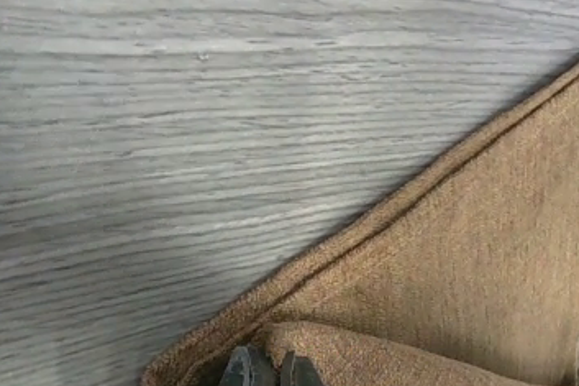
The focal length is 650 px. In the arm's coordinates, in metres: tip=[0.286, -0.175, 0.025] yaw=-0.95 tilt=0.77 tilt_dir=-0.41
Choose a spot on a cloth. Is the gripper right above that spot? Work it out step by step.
Cloth: pixel (435, 314)
Where the gripper would land: (244, 343)
Offset right in the picture ~ 0.078 m
Offset up in the picture ~ -0.022 m (as if seen from straight overhead; perspective puts the point's pixel above the landing spot)
Picture right, in the arm's axes = (cos(yaw), sin(yaw)) = (cos(-0.95), sin(-0.95)) = (0.582, -0.813)
Picture up, in the arm's axes = (-sin(yaw), cos(yaw)) = (0.813, 0.582)
Move = offset right * picture right + offset up * picture up = 0.078 * (0.582, -0.813) + (-0.022) * (0.813, 0.582) = (0.028, -0.076) m
Goal = tip + move = (0.286, -0.175) + (0.028, -0.076) = (0.314, -0.251) m
Distance to move = sqrt(0.028**2 + (-0.076)**2) = 0.081 m
Lined up (within 0.02 m)? 0.081 >= 0.02, so no
